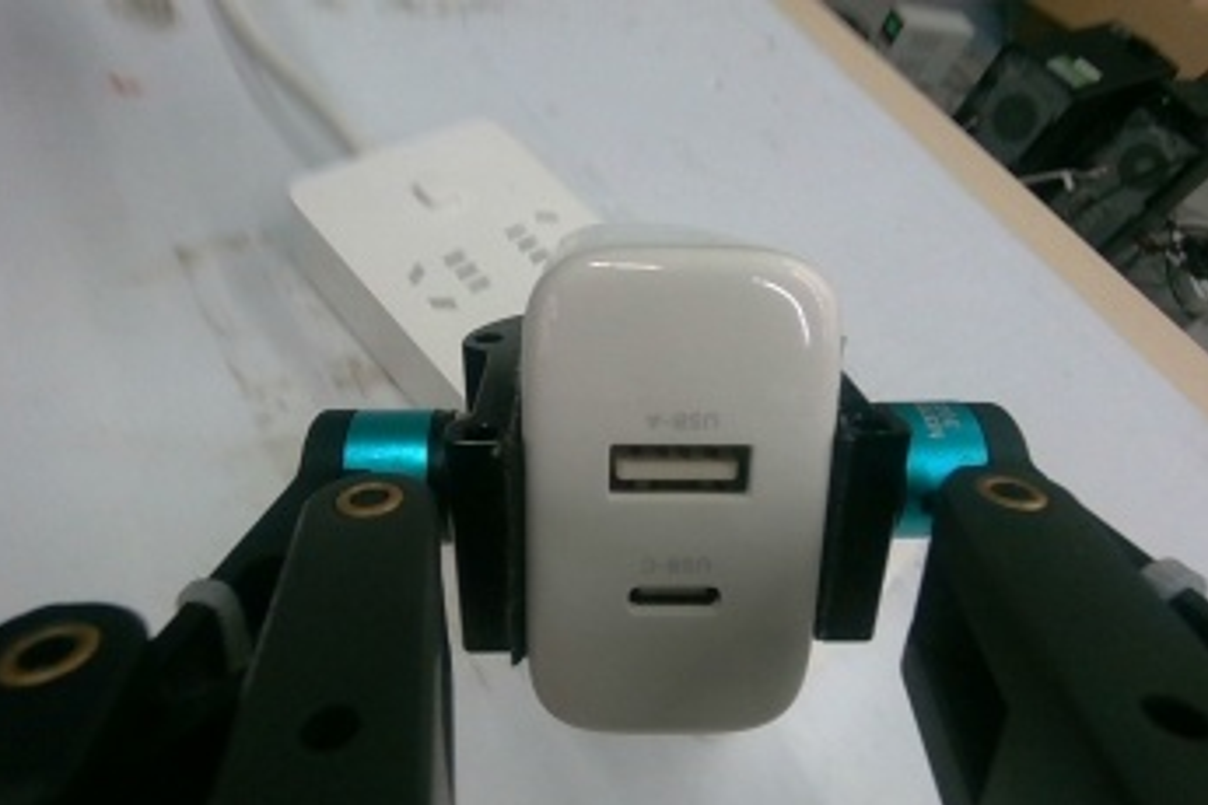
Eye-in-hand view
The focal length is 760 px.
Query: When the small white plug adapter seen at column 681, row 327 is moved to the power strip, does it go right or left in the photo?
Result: left
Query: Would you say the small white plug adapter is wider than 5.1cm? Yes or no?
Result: no
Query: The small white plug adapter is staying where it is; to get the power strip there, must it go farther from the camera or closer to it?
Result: closer
